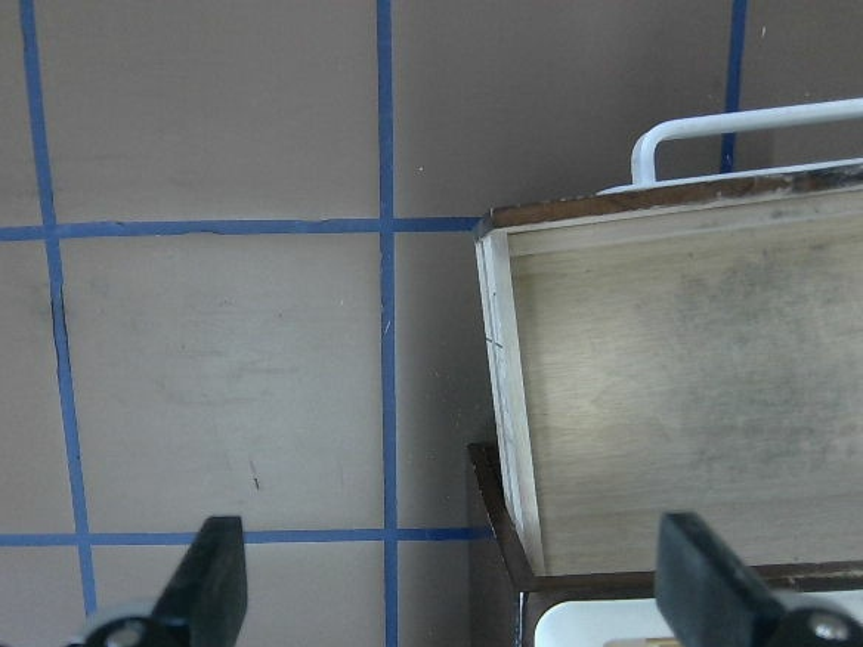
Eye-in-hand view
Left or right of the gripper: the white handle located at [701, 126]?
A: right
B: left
A
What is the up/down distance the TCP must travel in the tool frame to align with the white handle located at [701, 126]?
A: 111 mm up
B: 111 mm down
A
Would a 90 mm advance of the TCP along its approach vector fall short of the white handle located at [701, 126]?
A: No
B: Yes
B
